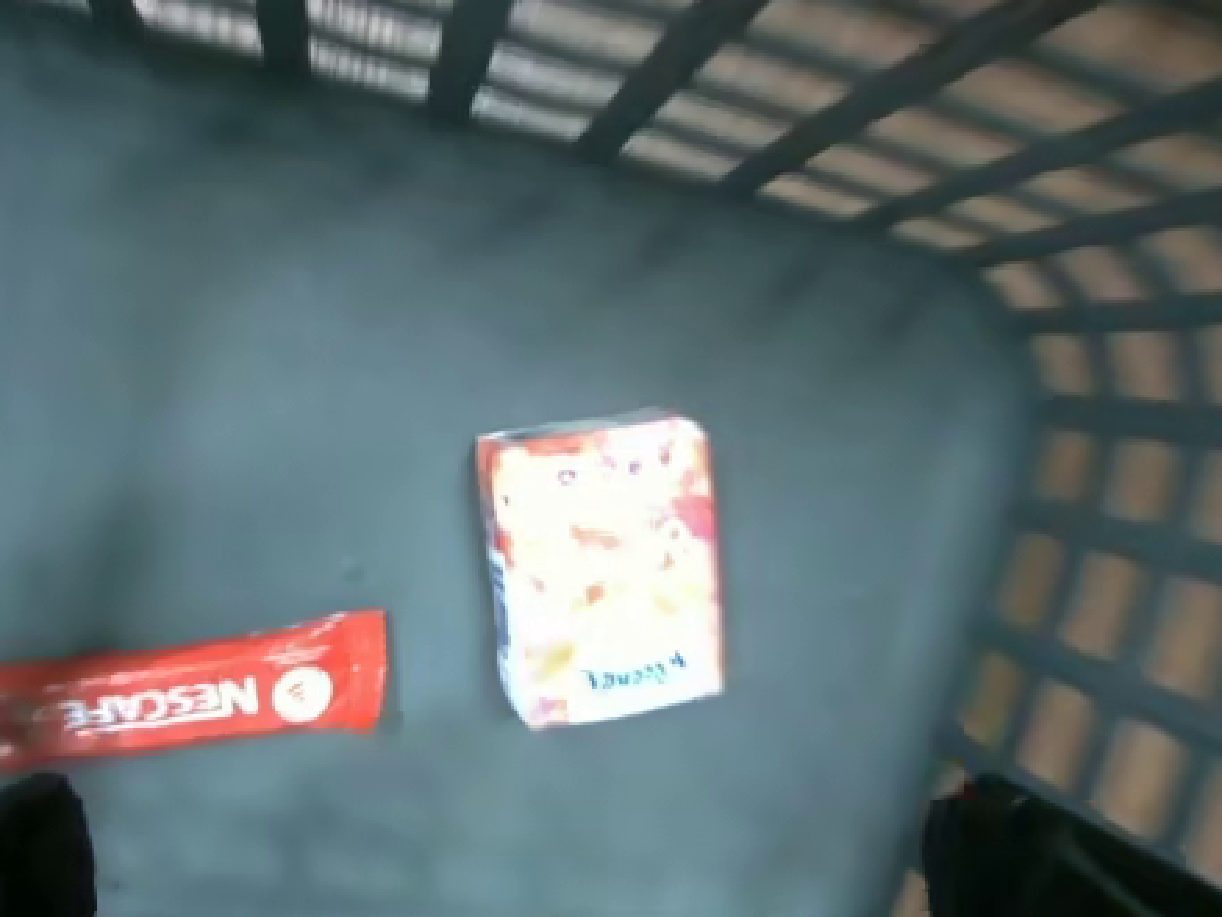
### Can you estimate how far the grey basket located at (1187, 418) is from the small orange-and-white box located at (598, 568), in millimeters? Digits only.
139

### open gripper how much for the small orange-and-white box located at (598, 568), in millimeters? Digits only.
58

